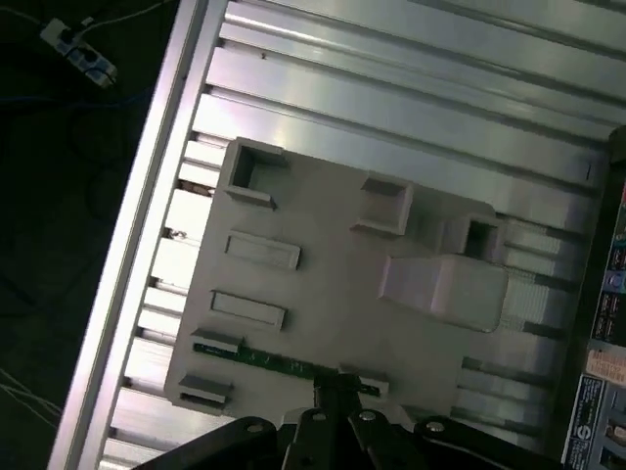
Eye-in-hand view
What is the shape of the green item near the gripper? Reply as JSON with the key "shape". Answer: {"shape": "long thin strip"}
which is deeper the plate near (x=323, y=216) or point (x=68, y=16)
Reply in plain English. Answer: Of the plate near (x=323, y=216) and point (x=68, y=16), the more distant from the viewpoint is point (x=68, y=16).
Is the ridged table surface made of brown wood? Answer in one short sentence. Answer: No, the ridged surface is shiny silver metal.
In this image, which is closer: point (x=273, y=283) or point (x=65, y=16)? Reply in plain English. Answer: Comparing point (x=273, y=283) with point (x=65, y=16), the nearer to the camera is point (x=273, y=283).
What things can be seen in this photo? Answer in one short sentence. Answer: There is a grey board with raised holders, a thin green strip, a ridged metal table, a black gripper, a power strip and some cables.
Say the depth of point (x=566, y=187). I need it in centimeters. Reply in plain English. Answer: The range from the camera to point (x=566, y=187) is 31.5 cm.
